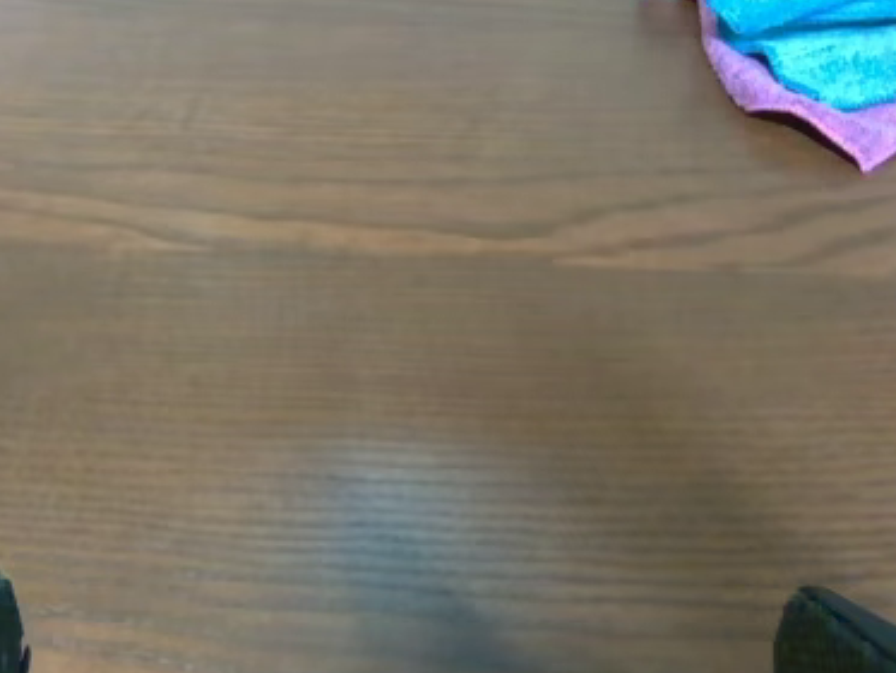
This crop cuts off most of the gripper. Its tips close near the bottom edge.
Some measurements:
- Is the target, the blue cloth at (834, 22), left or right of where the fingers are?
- right
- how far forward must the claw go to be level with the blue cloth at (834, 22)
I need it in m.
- roughly 0.371 meters
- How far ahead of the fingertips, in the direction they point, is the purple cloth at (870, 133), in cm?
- roughly 30.1 centimeters
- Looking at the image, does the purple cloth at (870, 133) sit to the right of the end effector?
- yep
